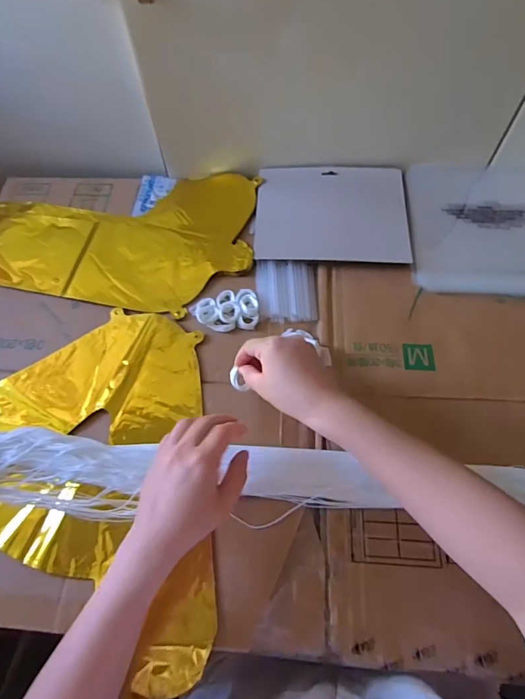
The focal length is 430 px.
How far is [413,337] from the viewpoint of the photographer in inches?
20.24

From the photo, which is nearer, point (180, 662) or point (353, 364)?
point (180, 662)

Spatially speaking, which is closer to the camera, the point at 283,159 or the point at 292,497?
the point at 292,497

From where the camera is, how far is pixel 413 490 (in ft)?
1.13

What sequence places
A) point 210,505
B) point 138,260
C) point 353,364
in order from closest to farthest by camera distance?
point 210,505 < point 353,364 < point 138,260

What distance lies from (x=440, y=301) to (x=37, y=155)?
829 millimetres

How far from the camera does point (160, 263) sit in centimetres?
56.1

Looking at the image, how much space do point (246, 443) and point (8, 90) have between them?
81.0 cm

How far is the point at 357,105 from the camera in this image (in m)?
0.62

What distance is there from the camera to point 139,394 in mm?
477

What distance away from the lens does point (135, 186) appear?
2.099 ft

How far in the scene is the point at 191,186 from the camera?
63.2 centimetres

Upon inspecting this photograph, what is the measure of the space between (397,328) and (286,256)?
0.16 meters

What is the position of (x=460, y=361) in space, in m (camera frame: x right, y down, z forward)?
(0.221, 0.013, 0.492)

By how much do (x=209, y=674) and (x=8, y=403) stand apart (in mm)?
423

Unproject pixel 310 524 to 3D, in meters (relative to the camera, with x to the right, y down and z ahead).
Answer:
(0.047, 0.172, 0.425)

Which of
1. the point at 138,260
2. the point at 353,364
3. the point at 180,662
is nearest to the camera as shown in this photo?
the point at 180,662

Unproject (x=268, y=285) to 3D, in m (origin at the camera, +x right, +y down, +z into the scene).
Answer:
(0.007, -0.079, 0.539)

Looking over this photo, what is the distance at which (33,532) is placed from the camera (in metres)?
0.42

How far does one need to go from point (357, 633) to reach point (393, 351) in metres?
0.29

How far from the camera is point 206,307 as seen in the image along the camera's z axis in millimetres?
525

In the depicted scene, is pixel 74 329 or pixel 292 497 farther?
pixel 74 329

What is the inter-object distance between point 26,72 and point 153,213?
45.7 centimetres
